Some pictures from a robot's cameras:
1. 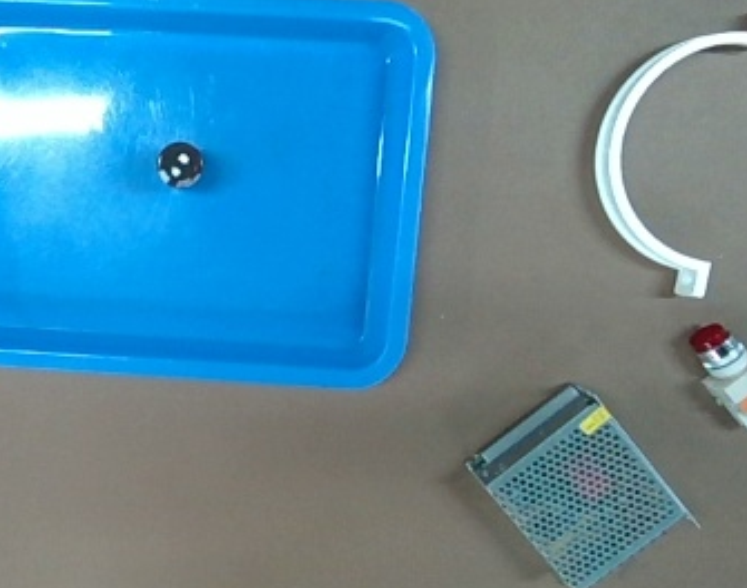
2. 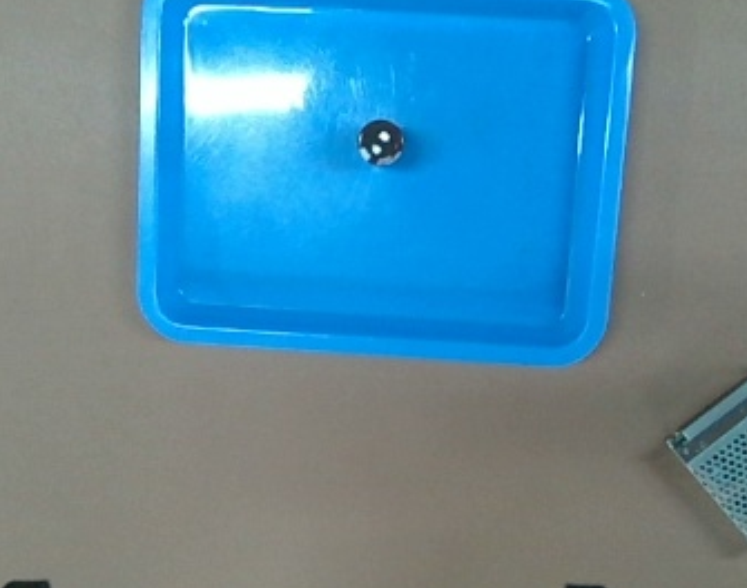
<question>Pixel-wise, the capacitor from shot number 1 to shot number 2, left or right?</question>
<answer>right</answer>
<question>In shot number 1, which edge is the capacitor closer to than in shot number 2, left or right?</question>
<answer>left</answer>
